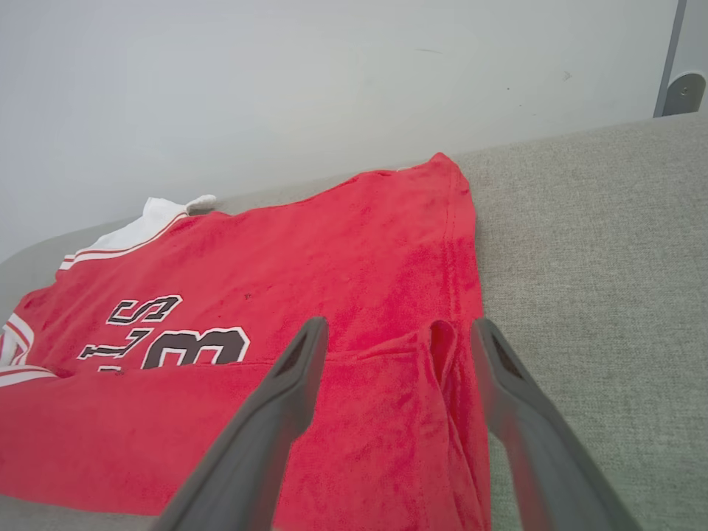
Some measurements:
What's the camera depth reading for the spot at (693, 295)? 155 millimeters
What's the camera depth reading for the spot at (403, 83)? 448 millimeters
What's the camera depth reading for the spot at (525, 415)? 69 millimeters
